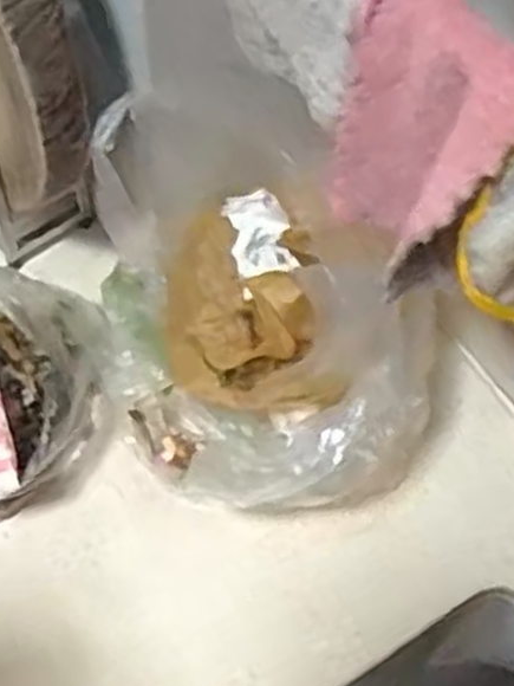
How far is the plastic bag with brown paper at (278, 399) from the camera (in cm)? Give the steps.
Edge pixels: (108, 337), (437, 337)
Real size ≈ 23.9 cm
Size in the image = 437 − 108 = 329 px
Focal length ≈ 940 px
Distance = focal length × real size ÷ size in the image = 940 × 23.9 ÷ 329 = 68.3 cm
